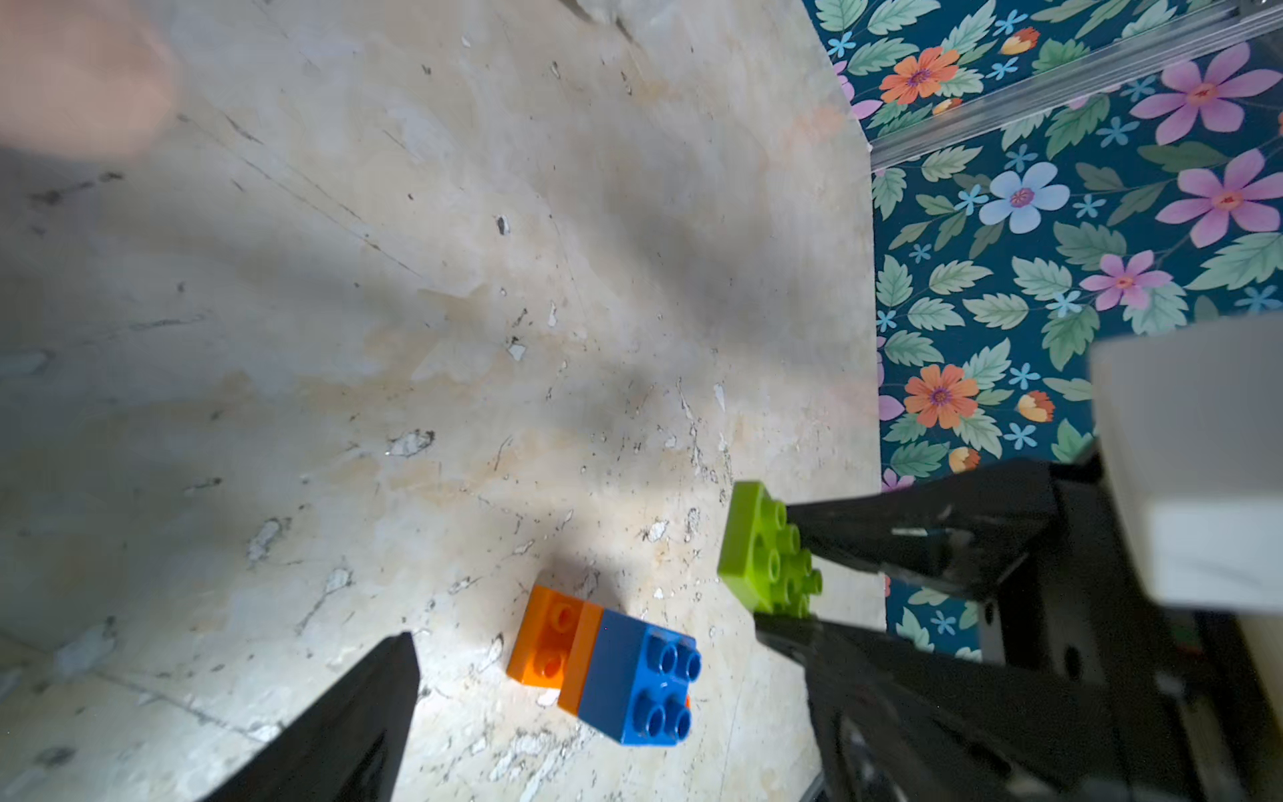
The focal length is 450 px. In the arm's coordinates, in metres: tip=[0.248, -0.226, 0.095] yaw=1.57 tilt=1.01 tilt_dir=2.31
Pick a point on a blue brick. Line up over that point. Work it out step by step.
Blue brick: at (643, 670)
Spot straight below the gripper: (431, 592)
Gap right in the picture: about 0.040 m
Gap up in the picture: about -0.020 m
Picture right, in the arm's axes = (cos(yaw), sin(yaw)) = (cos(1.57), sin(1.57)) = (0.001, 1.000)
Picture up, in the arm's axes = (-sin(yaw), cos(yaw)) = (-1.000, 0.001)
Move = gap right * picture right + gap up * picture up = 0.040 * (0.001, 1.000) + (-0.020) * (-1.000, 0.001) = (0.020, 0.040) m
Target = tip + move = (0.248, -0.226) + (0.020, 0.040) = (0.268, -0.186) m
Distance to move = sqrt(0.020^2 + 0.040^2) = 0.045 m
Lined up before the move (within 0.02 m)? 0.045 >= 0.02, so no
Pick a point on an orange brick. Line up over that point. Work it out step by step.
Orange brick: at (541, 653)
Spot straight below the gripper: (431, 592)
Gap right in the picture: about 0.038 m
Gap up in the picture: about -0.025 m
Picture right, in the arm's axes = (cos(yaw), sin(yaw)) = (cos(1.57), sin(1.57)) = (0.001, 1.000)
Picture up, in the arm's axes = (-sin(yaw), cos(yaw)) = (-1.000, 0.001)
Move = gap right * picture right + gap up * picture up = 0.038 * (0.001, 1.000) + (-0.025) * (-1.000, 0.001) = (0.025, 0.038) m
Target = tip + move = (0.248, -0.226) + (0.025, 0.038) = (0.273, -0.188) m
Distance to move = sqrt(0.025^2 + 0.038^2) = 0.045 m
Lined up before the move (within 0.02 m)? 0.045 >= 0.02, so no
